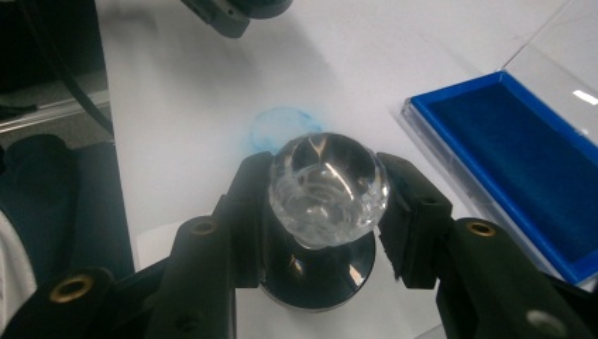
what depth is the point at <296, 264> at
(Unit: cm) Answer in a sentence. The point at <296, 264> lies at roughly 9.5 centimetres from the camera.
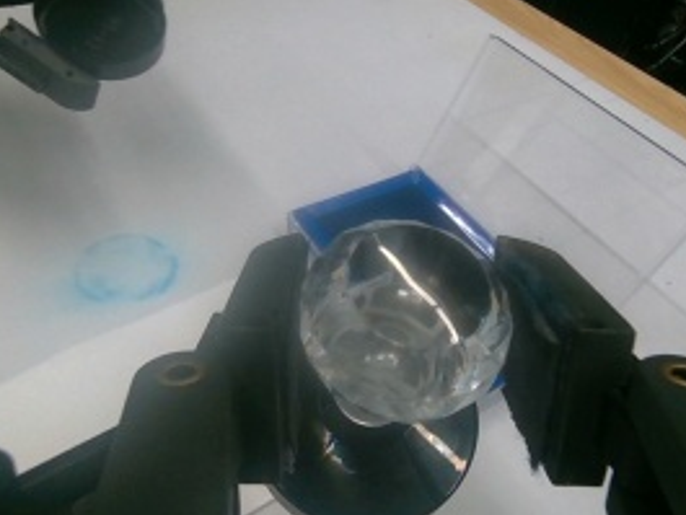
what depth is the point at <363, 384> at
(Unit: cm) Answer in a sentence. The point at <363, 384> lies at roughly 8.5 centimetres from the camera.
